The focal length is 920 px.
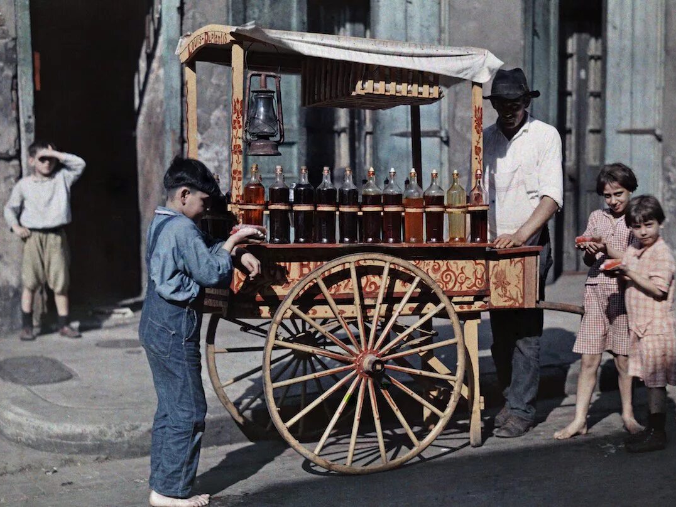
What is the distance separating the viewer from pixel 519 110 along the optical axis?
5145 millimetres

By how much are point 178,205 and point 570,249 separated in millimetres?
7403

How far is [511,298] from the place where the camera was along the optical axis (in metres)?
4.83

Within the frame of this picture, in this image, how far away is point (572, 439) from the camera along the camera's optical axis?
5.08 metres

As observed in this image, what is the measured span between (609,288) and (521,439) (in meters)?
0.98

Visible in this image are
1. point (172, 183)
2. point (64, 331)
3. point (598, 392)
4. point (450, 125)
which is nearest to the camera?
point (172, 183)

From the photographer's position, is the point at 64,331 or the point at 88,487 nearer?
the point at 88,487

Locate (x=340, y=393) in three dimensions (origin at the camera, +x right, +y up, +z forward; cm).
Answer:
(2, -89, 582)

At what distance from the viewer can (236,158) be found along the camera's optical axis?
14.5 feet

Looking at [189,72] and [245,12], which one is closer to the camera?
[189,72]

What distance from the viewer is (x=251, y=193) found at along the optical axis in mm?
4503

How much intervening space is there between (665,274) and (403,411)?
72.0 inches

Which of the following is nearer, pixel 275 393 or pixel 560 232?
pixel 275 393

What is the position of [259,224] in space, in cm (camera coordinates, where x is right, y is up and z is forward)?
(-39, 14, 450)

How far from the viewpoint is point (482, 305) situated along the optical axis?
4826 mm

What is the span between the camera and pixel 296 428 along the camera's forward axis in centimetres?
538

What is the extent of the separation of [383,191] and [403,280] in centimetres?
47

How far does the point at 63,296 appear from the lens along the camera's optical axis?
791cm

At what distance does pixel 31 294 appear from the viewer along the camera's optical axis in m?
7.79

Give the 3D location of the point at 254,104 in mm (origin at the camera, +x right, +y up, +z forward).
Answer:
(-431, 771, 4753)

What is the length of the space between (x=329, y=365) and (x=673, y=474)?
2.56m

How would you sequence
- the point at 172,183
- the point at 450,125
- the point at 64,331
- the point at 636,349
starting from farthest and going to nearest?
the point at 450,125 > the point at 64,331 > the point at 636,349 > the point at 172,183

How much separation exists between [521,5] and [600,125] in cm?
206
